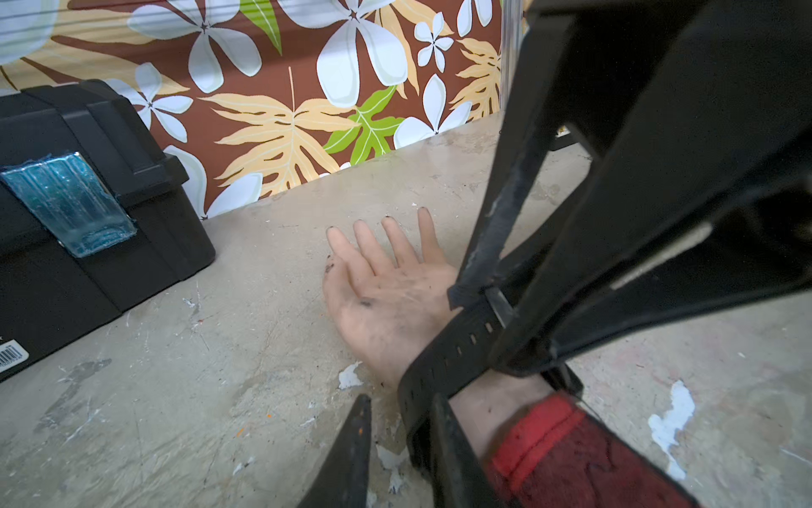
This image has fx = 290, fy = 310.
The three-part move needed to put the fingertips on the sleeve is 1.8 inches to the right, 0.1 inches down and 0.5 inches back.
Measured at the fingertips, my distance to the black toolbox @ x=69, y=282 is 13.0 inches.
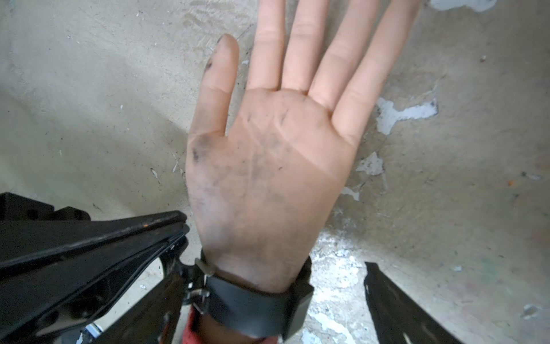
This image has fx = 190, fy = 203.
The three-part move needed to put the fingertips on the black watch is 0.3 inches to the left, 0.4 inches down and 0.4 inches back.
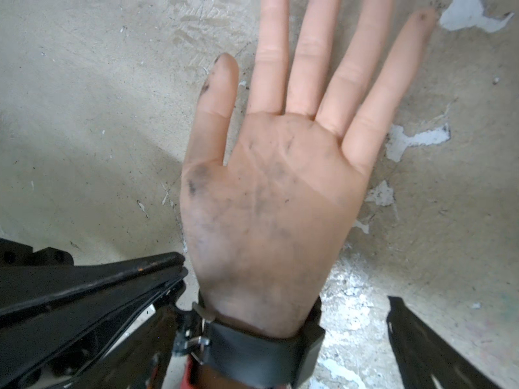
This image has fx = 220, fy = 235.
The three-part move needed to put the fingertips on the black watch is 0.4 inches to the left, 0.6 inches down and 0.3 inches back.
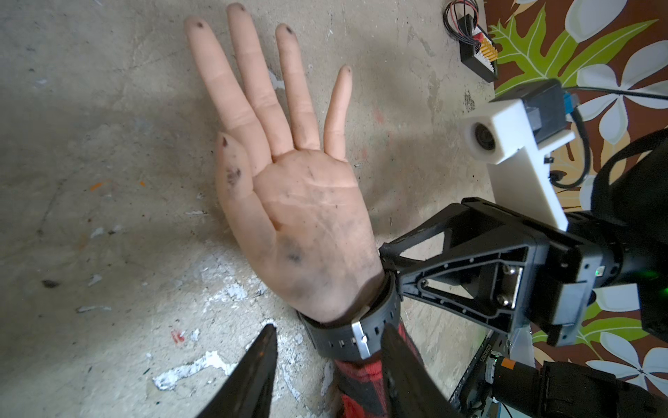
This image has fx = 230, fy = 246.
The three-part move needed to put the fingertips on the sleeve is 0.7 inches to the right, 2.8 inches down and 1.0 inches forward.
